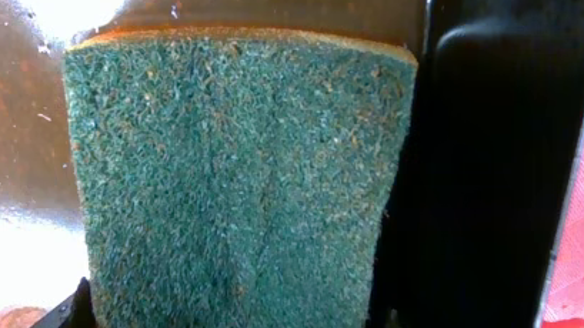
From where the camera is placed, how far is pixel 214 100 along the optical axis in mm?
75

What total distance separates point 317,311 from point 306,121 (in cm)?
3.5

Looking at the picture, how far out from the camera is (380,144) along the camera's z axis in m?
0.077

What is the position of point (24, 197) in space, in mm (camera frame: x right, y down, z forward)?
(-62, 8, 101)

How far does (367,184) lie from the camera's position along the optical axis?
0.079 meters

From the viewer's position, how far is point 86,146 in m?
0.075

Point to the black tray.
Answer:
(494,103)

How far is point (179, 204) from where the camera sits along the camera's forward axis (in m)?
0.080

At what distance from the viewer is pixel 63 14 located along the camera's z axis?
89mm

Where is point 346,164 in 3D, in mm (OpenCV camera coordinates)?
(9, 0, 78)

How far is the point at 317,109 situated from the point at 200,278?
0.123ft

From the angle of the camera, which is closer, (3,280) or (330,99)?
(330,99)

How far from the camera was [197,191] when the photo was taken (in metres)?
0.079

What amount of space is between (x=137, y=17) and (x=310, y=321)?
0.222 ft

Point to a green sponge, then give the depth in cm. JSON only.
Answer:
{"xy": [237, 174], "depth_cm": 7.9}

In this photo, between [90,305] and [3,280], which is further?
[3,280]

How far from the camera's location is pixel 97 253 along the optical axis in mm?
80

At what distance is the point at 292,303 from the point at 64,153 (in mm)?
59
